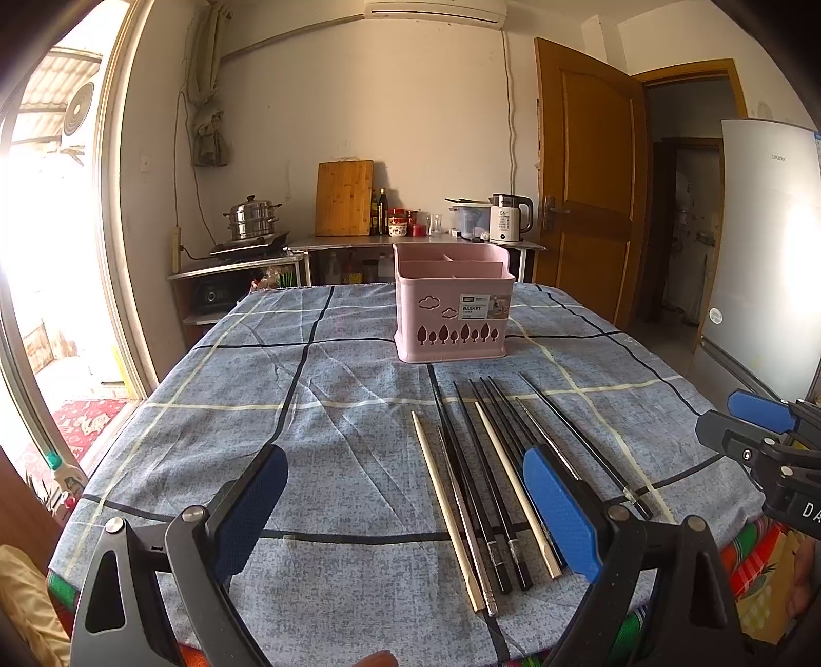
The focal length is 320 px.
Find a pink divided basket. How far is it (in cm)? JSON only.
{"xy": [454, 290], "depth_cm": 36.8}
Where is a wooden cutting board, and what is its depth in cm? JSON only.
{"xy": [343, 183], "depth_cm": 150.8}
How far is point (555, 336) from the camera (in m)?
0.471
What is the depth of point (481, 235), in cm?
143.3
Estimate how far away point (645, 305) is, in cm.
253.2
